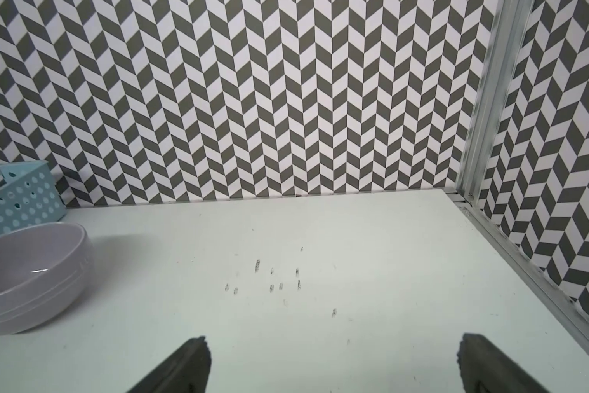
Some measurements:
[INFO] the lilac bowl at pixel (7, 275) L/R: Left.
[INFO] distance from camera to the lilac bowl at pixel (7, 275): 29.4 centimeters.
